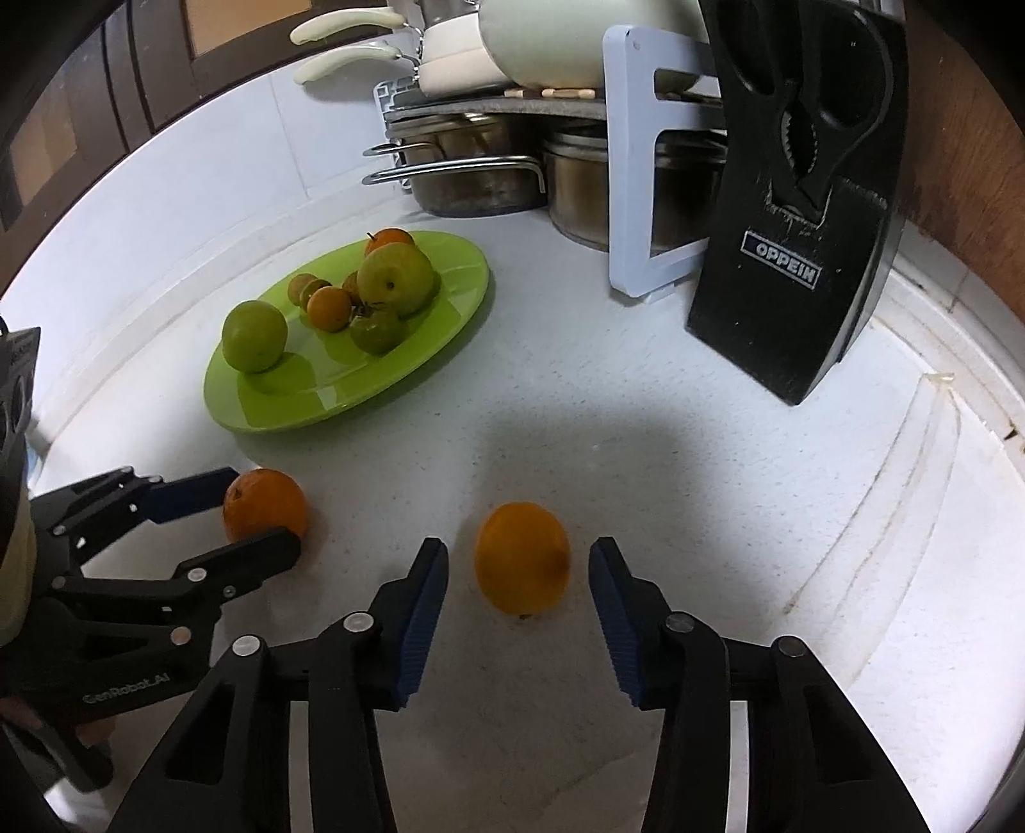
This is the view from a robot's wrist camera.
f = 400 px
Would a gripper entering from the left border of the photo reach the green plate located at <321, 377> sooner than one entering from the right border?
Options: no | yes
=> yes
Suppose you skip the smaller orange located at <264, 498> except when it is farther from the camera than the apple located at <396, 276>. Do you skip the smaller orange located at <264, 498>?
Options: no | yes
=> yes
Nudge the smaller orange located at <264, 498> a little leftward in the picture: are the larger orange located at <521, 562> and the smaller orange located at <264, 498> then closer together or further apart?
Options: further apart | closer together
=> further apart
If the two objects were actually the same size, which would look bigger in the image, the larger orange located at <521, 562> or the apple located at <396, 276>?
Options: the apple | the larger orange
=> the larger orange
